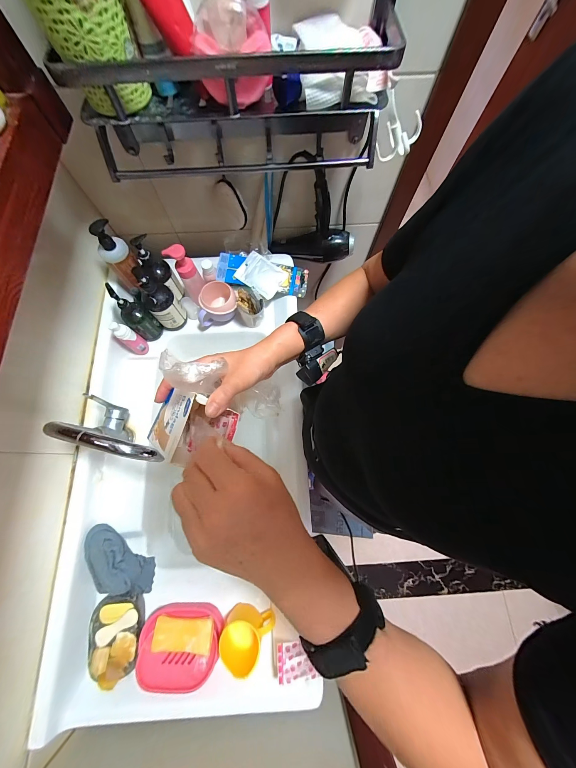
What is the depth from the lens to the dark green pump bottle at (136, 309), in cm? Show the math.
Edge pixels: (105, 283), (160, 337)
True size across the view: about 18.8 cm
Apparent size = sqrt((160 - 105)^2 + (337 - 283)^2) = 77 px
Focal length: about 260 px
Depth = focal length * true size / apparent size = 260 * 18.8 / 77 = 63.5 cm
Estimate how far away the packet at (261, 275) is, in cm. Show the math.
Edge pixels: (244, 260), (283, 289)
True size across the view: about 13.0 cm
Apparent size = sqrt((283 - 244)^2 + (289 - 260)^2) = 49 px
Depth = focal length * true size / apparent size = 260 * 13.0 / 49 = 69.0 cm
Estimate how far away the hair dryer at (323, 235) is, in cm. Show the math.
Edge pixels: (308, 151), (308, 261)
True size across the view: about 27.5 cm
Apparent size = 261 - 151 = 110 px
Depth = focal length * true size / apparent size = 260 * 27.5 / 110 = 65.0 cm
